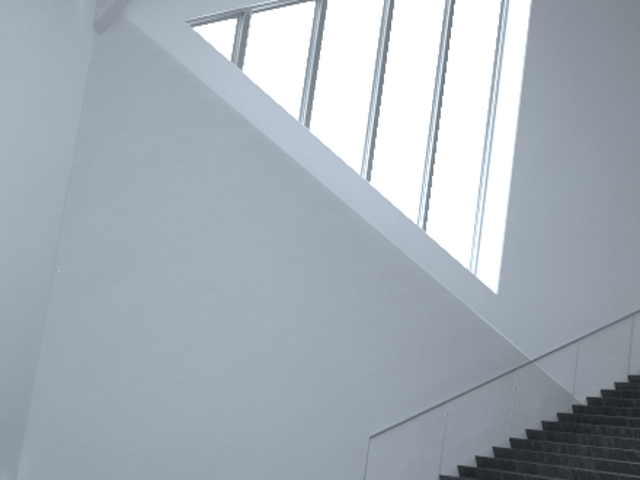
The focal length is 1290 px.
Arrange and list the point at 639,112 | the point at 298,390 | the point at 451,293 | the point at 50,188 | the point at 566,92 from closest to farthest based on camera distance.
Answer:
the point at 50,188 < the point at 298,390 < the point at 451,293 < the point at 566,92 < the point at 639,112

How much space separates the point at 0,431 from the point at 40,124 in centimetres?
329

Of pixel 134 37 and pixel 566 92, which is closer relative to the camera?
pixel 134 37

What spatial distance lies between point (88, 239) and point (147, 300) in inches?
43.0

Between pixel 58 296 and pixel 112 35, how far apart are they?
316 cm

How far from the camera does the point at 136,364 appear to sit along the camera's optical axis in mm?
15875

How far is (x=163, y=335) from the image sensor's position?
16.1m

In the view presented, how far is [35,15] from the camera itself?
1369cm

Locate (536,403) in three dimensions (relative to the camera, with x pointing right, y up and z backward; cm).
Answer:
(350, -266, -2071)

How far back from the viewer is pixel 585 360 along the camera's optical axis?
70.8 feet

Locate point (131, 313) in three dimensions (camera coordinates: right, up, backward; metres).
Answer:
(-2.24, -0.88, -15.83)

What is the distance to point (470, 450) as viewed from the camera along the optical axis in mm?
19683

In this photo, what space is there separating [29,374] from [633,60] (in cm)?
1271

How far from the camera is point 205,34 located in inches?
684

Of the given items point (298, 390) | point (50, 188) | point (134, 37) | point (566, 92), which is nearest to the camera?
point (50, 188)

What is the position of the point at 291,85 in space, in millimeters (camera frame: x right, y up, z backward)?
(-390, 2183, -18304)

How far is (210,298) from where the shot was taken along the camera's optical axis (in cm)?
1658

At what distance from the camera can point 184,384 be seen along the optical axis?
16302mm

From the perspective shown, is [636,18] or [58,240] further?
[636,18]

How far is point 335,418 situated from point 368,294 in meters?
1.81

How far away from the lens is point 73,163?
50.4ft

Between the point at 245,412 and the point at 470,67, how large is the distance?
717 cm

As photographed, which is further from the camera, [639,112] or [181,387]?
[639,112]
